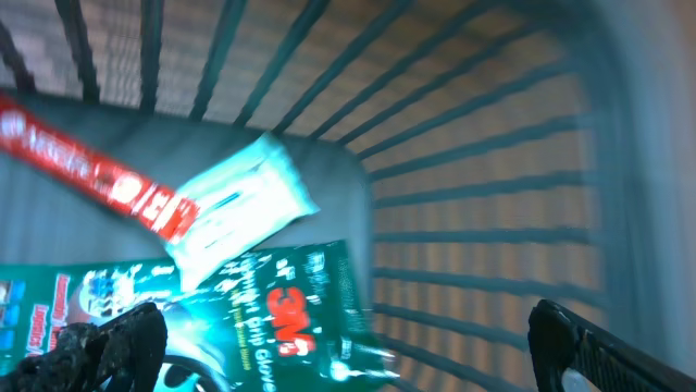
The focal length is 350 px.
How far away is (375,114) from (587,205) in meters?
0.171

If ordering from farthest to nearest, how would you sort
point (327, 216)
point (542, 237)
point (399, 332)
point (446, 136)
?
point (327, 216), point (399, 332), point (446, 136), point (542, 237)

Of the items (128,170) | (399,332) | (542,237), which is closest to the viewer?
(542,237)

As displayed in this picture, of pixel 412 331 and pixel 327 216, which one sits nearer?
pixel 412 331

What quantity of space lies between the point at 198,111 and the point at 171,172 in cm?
5.7

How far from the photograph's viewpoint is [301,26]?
197mm

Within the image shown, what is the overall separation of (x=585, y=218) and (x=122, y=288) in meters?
0.323

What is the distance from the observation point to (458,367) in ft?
0.886

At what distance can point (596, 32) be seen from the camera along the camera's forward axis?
0.195 meters

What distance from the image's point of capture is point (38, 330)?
0.237 metres

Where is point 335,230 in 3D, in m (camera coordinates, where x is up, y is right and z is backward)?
(-0.034, -0.015, -0.364)

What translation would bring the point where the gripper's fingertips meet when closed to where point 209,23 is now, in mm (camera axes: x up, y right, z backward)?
(128, -75, -95)

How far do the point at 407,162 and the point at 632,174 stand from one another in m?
0.172

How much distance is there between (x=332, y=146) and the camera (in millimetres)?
366

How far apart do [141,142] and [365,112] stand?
18.6 centimetres

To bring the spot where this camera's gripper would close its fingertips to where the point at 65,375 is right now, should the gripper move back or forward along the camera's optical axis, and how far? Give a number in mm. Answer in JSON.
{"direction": "back", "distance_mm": 34}

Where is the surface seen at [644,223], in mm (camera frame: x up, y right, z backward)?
(-15, 161, -191)

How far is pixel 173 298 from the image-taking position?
27.8 centimetres

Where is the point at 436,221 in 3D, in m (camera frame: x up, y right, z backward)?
(-0.021, 0.074, -0.303)

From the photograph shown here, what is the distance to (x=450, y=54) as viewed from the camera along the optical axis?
0.754 ft

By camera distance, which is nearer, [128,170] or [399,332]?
[128,170]

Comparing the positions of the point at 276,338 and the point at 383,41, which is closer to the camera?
the point at 383,41

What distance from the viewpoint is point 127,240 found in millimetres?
273

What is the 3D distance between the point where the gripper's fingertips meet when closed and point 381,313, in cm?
26.6

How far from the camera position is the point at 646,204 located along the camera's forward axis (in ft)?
0.628

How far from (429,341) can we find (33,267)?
0.985 feet

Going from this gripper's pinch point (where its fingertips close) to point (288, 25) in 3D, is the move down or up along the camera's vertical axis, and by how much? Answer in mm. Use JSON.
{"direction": "up", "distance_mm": 129}
